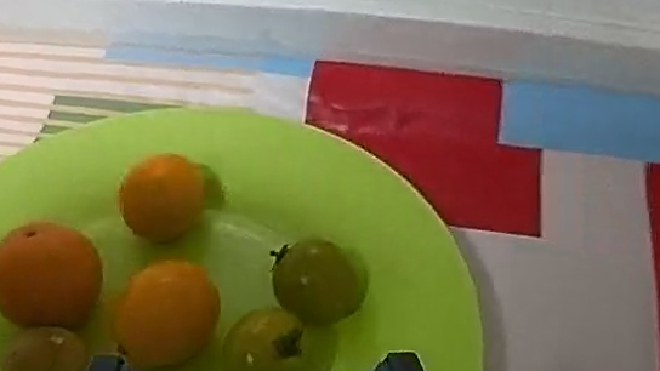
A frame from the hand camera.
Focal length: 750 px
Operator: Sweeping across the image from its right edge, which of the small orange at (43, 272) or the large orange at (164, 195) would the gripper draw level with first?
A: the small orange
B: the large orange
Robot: B
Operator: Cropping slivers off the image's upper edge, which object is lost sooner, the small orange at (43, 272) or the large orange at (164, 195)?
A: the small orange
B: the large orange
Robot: B
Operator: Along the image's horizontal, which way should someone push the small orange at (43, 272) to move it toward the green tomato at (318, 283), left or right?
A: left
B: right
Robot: B
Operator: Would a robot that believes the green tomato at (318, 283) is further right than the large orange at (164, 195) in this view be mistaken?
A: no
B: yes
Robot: A
